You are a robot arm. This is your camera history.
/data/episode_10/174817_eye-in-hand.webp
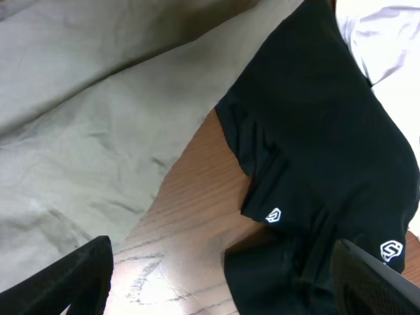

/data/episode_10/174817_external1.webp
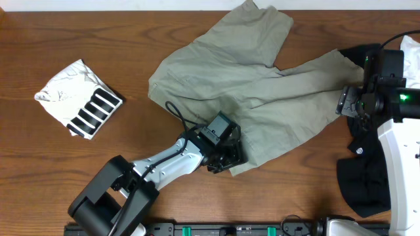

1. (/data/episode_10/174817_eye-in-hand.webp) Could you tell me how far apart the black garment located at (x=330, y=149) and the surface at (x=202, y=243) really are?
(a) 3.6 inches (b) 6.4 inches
(b) 6.4 inches
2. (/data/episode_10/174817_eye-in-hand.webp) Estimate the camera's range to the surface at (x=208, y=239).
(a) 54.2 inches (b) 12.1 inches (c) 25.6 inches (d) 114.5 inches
(b) 12.1 inches
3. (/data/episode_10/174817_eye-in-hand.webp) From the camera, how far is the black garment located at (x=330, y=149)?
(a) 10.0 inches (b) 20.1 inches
(a) 10.0 inches
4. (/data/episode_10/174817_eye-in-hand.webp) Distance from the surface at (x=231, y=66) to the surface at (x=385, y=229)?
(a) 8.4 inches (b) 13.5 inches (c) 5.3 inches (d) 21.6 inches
(a) 8.4 inches
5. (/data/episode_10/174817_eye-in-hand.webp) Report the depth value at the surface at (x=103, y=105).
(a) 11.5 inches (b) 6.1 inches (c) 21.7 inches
(a) 11.5 inches
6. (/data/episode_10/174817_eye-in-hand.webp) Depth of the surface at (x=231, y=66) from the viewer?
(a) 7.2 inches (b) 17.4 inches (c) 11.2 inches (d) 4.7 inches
(c) 11.2 inches
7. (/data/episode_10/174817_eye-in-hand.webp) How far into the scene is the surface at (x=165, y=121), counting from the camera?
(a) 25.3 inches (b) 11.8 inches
(b) 11.8 inches
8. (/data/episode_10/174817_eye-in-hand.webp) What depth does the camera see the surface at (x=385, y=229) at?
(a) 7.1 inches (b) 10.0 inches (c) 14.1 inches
(b) 10.0 inches
